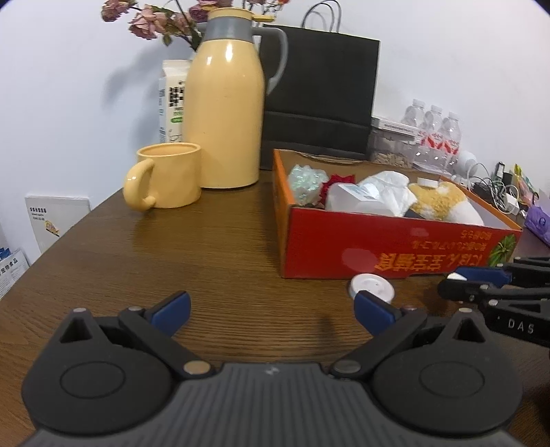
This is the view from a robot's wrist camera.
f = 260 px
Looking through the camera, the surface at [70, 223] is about 75 cm away.
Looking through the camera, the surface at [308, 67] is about 46 cm away.
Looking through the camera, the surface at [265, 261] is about 25 cm away.
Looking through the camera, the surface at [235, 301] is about 20 cm away.
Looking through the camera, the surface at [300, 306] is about 20 cm away.
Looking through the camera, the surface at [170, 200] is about 34 cm away.
